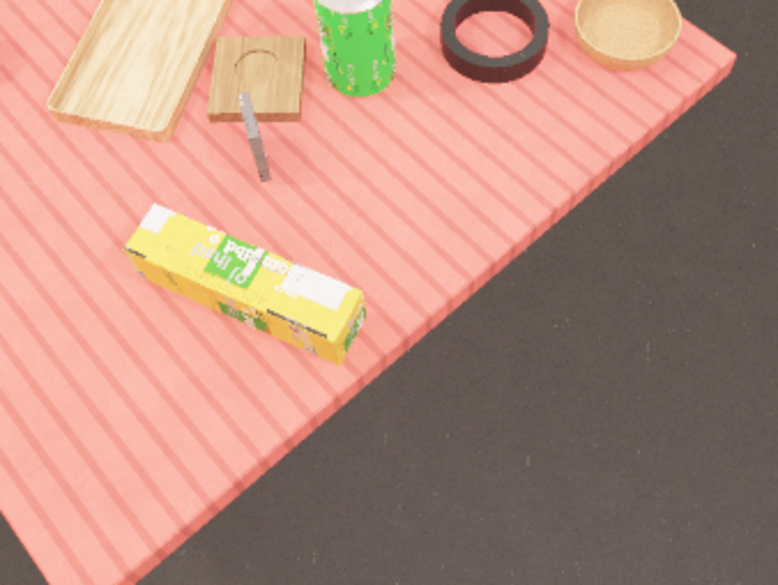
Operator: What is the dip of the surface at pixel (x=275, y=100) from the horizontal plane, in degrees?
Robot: approximately 1°
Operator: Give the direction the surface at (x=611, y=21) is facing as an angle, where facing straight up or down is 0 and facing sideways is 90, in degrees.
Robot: approximately 0°
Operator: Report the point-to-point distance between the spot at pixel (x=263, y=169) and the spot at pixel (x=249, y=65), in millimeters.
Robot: approximately 125 mm
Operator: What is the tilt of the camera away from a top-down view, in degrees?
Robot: approximately 26°
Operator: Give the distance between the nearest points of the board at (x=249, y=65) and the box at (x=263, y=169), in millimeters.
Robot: approximately 17 mm
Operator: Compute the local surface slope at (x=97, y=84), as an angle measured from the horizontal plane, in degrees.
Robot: approximately 0°
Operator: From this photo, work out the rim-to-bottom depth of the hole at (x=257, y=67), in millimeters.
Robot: approximately 4 mm
